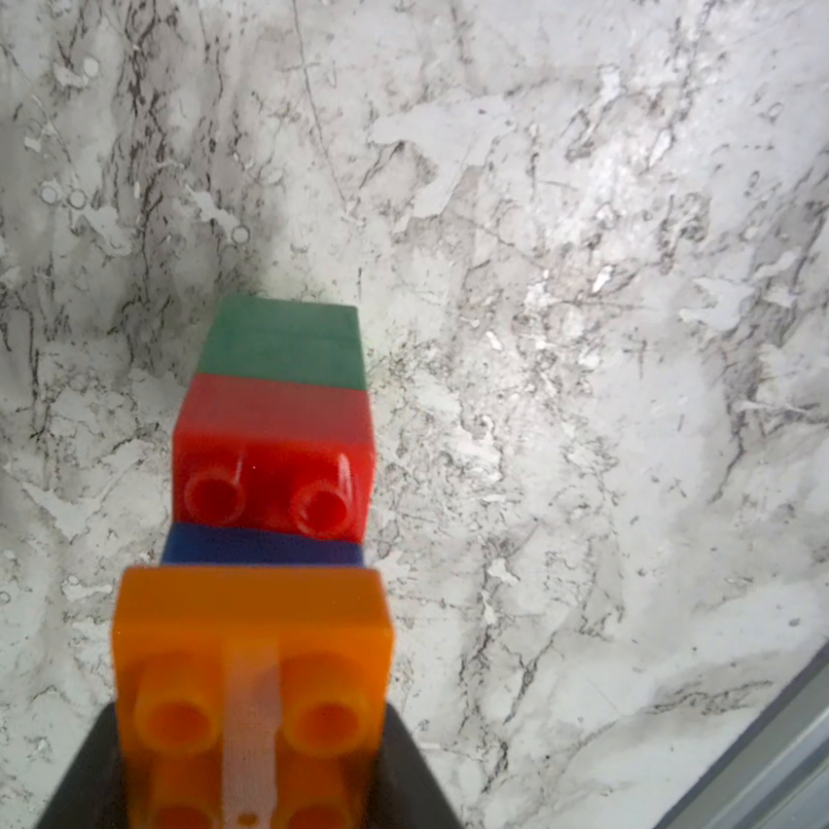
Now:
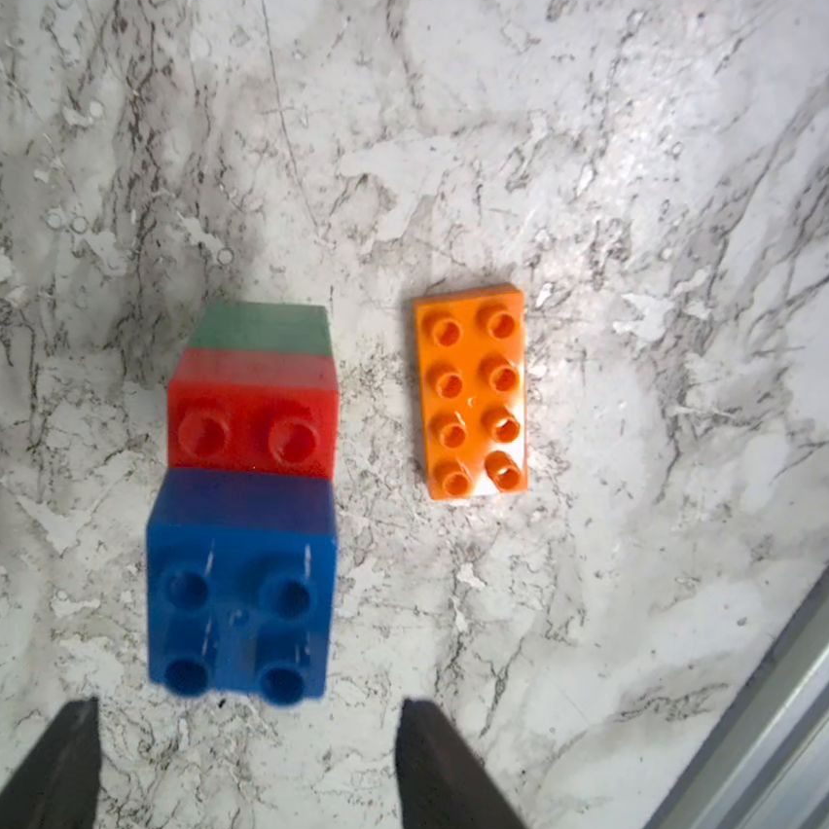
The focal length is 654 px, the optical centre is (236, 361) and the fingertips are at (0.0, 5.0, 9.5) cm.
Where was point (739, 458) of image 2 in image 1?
[811, 457]
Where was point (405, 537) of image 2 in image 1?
[433, 531]
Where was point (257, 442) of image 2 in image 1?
[277, 505]
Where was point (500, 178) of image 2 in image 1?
[560, 146]
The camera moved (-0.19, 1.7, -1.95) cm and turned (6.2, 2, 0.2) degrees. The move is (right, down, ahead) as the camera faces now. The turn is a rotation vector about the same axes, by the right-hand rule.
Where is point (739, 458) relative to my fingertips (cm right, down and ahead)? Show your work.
In image 1: (811, 457)
Lens distortion: small
With the camera's turn undone = (811, 457) rotated by (-6.2, -2, -0.2) degrees = (784, 525)
Parallax in y = 525 - 458 = 67 px
Pixels from centre = 525 - 361 = 164 px
Depth = (focal length * move down - pixels from centre * move ahead) / parallax = (654 * 1.7 - 164 * (-1.95)) / 67 = (1111.8 - (-319.8)) / 67 = 1431.6 / 67 = 21.4 cm
Right of the camera: about 16.5 cm
Down from the camera: about 2.9 cm
Offset = (right, down, depth) - fingertips = (16.5, 2.9, 21.4) - (0.0, 5.0, 9.5) = (16.5, -2.1, 11.9) cm
Would closing now pinch that exact spot? no
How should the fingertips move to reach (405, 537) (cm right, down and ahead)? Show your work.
In image 1: (433, 531)
Lens distortion: small
With the camera's turn undone = (433, 531) rotated by (-6.2, -2, -0.2) degrees = (415, 606)
Parallax in y = 606 - 537 = 69 px
Pixels from centre = 606 - 361 = 245 px
Depth = (focal length * move down - pixels from centre * move ahead) / parallax = (654 * 1.7 - 245 * (-1.95)) / 69 = (1111.8 - (-477.75)) / 69 = 1589.55 / 69 = 23.0 cm
Right of the camera: about 5.9 cm
Down from the camera: about 5.8 cm
Offset = (right, down, depth) - fingertips = (5.9, 5.8, 23.0) - (0.0, 5.0, 9.5) = (5.9, 0.8, 13.5) cm
Would closing now pinch that exact spot? no
